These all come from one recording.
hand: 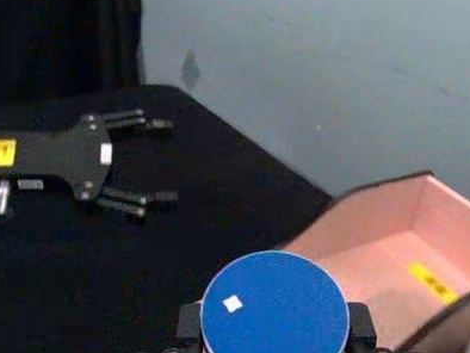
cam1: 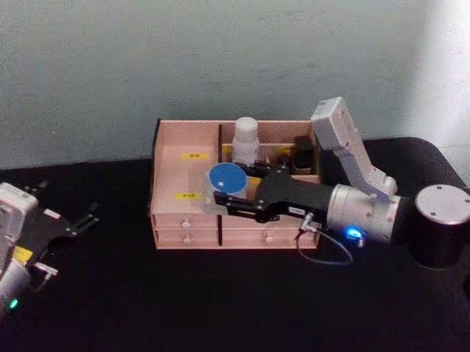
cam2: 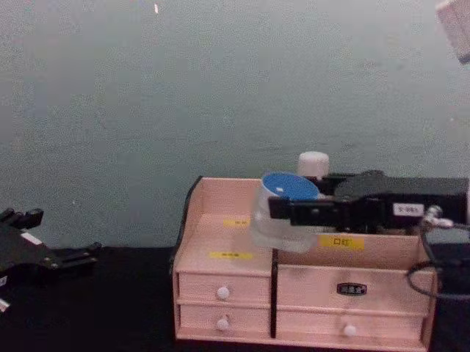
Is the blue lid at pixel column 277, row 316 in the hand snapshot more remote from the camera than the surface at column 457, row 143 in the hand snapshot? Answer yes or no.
no

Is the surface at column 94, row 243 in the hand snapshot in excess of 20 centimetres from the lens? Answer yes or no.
yes

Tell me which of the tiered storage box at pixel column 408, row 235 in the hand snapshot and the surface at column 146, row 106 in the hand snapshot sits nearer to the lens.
the tiered storage box at pixel column 408, row 235 in the hand snapshot

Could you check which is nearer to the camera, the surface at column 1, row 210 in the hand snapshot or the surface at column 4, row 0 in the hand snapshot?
the surface at column 1, row 210 in the hand snapshot

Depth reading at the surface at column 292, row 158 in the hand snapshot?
64 centimetres

